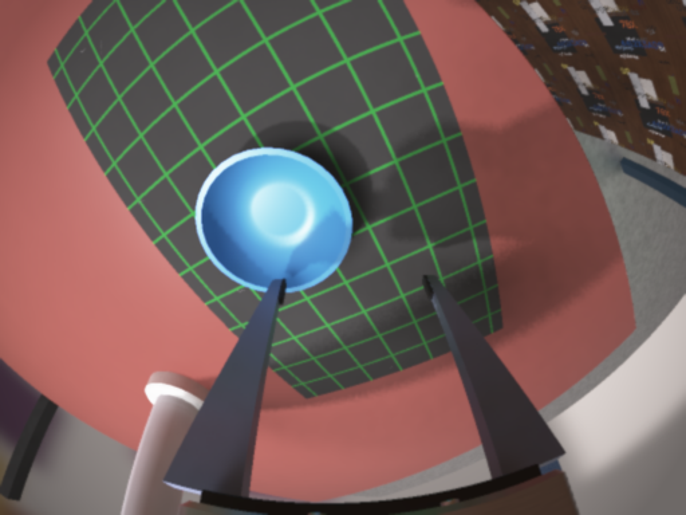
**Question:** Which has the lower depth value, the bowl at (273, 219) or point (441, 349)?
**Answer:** The bowl at (273, 219), by the look of it.

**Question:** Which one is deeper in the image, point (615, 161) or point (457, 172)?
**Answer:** Looks like point (615, 161).

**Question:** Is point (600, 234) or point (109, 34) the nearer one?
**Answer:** Point (109, 34) is closer.

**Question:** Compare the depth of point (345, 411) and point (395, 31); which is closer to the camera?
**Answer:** Should be point (395, 31).

